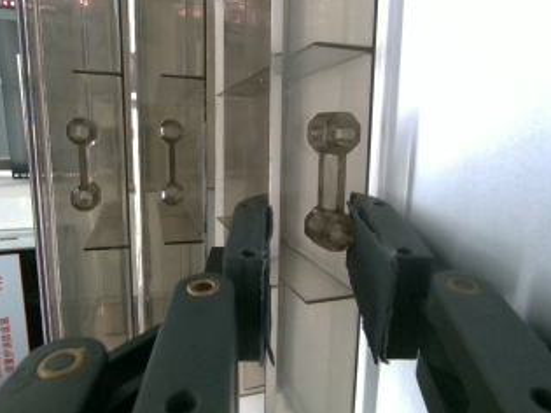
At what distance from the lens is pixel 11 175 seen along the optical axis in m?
1.420

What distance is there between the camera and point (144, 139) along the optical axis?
0.157 m

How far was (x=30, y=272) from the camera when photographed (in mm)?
1223

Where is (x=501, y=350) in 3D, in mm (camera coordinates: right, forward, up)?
(30, 51, -19)

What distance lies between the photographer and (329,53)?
3.51 inches

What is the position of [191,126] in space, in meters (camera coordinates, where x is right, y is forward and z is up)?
(-0.036, 0.162, 0.034)

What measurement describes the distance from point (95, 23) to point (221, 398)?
0.153m

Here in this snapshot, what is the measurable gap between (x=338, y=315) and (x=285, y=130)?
51 millimetres

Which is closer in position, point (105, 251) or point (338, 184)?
point (338, 184)

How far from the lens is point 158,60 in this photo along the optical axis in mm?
155

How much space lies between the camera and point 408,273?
0.227 ft

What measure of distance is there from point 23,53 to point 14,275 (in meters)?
1.338

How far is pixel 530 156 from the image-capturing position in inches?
2.88

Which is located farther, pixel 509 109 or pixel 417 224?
pixel 417 224

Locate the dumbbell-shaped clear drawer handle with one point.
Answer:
(331,181)

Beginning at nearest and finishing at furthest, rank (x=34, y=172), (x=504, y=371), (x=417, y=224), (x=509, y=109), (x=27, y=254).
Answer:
(x=504, y=371), (x=509, y=109), (x=417, y=224), (x=34, y=172), (x=27, y=254)

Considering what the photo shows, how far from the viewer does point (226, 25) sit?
0.161 meters

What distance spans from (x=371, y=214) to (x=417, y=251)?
0.056 ft
